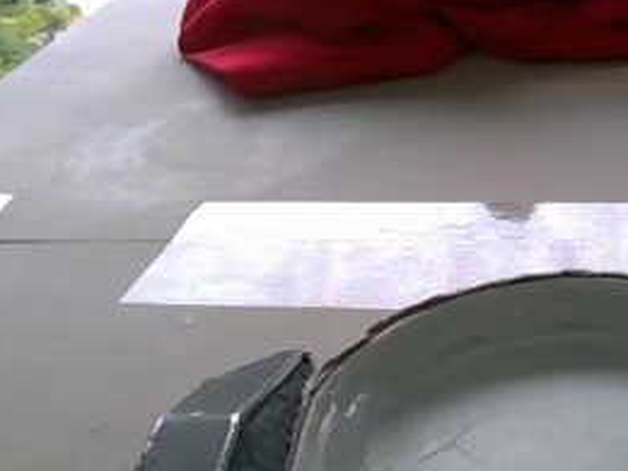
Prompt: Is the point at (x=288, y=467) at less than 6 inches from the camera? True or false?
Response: true

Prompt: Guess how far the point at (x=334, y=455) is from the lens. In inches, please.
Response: About 3.3 inches.

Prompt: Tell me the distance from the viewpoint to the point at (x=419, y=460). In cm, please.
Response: Roughly 8.3 centimeters from the viewpoint.

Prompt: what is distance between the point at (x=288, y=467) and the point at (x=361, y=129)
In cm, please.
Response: I'd say 29.7 centimeters.

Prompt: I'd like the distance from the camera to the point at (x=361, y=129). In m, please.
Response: It's 0.373 meters away.

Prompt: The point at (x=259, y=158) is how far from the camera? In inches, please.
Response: Close to 14.2 inches.

